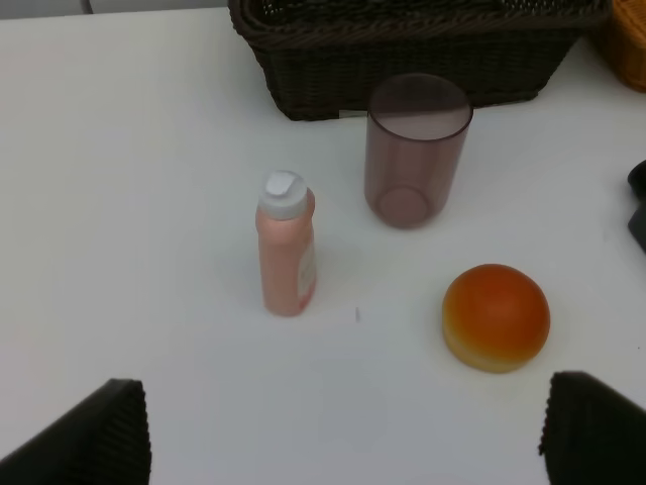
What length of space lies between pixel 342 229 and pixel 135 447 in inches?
13.99

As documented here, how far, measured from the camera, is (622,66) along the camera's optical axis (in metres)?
0.55

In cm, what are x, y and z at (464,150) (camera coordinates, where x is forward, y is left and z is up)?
(51.9, -11.5, 8.2)

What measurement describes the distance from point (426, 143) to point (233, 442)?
0.21 metres

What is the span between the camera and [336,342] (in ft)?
1.34

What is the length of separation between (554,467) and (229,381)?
0.29 m

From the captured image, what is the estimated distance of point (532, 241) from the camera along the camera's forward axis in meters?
0.46

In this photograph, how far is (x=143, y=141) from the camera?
511 mm

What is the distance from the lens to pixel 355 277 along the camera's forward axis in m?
0.44

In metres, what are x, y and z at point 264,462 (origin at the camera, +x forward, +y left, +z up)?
(0.360, 0.037, -0.126)

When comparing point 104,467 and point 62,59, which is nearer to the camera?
point 104,467

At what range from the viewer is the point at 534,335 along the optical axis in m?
0.37

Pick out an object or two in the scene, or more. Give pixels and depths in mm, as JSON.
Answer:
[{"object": "dark basket", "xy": [404, 61], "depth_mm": 483}, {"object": "pink bottle", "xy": [287, 249], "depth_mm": 352}, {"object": "fruit", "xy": [497, 316], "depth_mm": 369}, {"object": "cup", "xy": [414, 152], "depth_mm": 386}]

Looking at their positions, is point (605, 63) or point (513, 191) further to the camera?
point (605, 63)

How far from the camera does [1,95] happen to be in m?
0.54

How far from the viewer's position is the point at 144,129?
52.0 cm

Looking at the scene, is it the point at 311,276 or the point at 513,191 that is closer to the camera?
the point at 311,276

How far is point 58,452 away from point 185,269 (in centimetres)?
35.3
